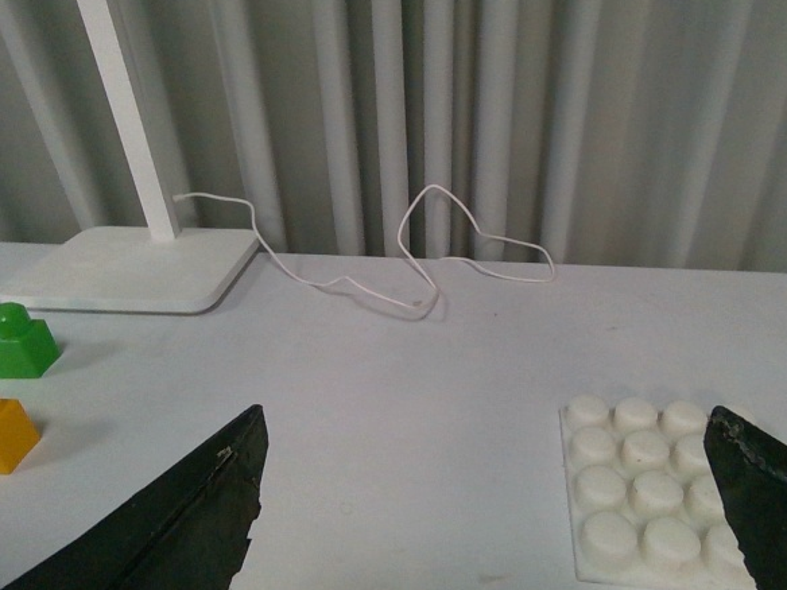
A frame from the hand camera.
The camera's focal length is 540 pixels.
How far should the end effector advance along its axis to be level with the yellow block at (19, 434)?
Looks like 0.182 meters.
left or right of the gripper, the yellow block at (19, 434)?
That's left.
